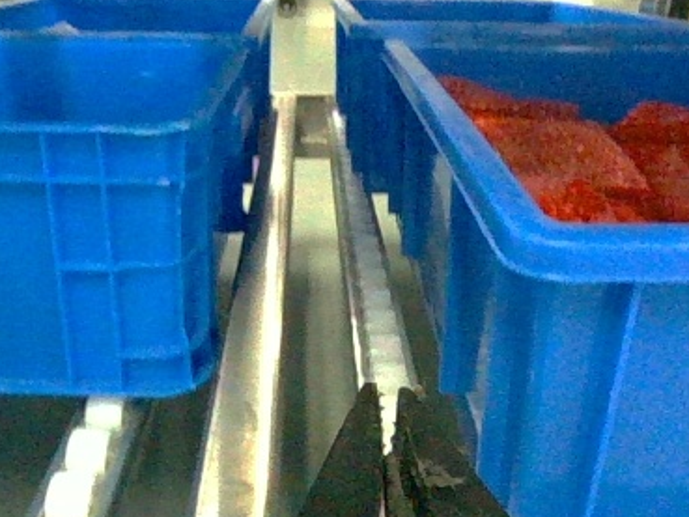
1. Answer this for the image: point (359,269) closer to the camera than point (374,323)? Answer yes or no.
no
2. From this vantage point, how far off is point (497,118)? Roughly is fine.
around 25 inches
3. Point (613,152) is it farther from camera than point (592,217)? Answer yes or no.
yes
